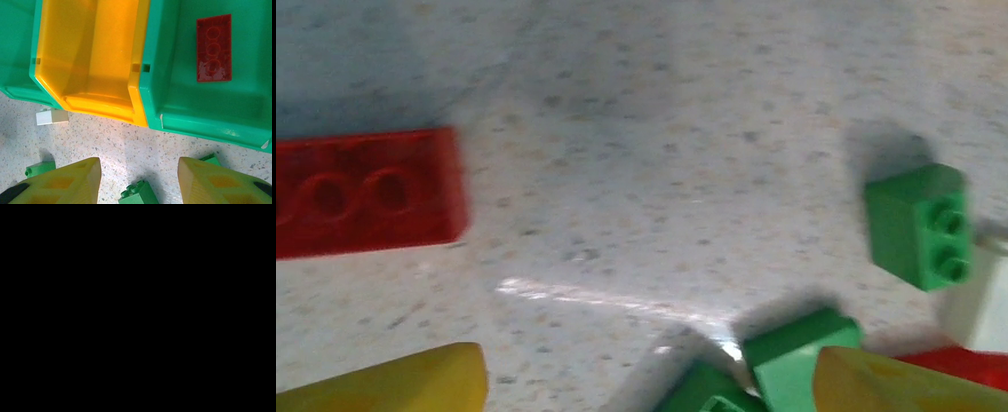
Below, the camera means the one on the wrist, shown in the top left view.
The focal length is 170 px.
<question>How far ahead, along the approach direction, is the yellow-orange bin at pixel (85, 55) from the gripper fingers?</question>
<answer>0.167 m.</answer>
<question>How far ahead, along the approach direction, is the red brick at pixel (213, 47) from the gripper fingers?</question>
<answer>0.103 m.</answer>
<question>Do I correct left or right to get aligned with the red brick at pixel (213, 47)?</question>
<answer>Right.</answer>
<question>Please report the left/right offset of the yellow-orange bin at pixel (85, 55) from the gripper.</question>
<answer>0.073 m to the left.</answer>
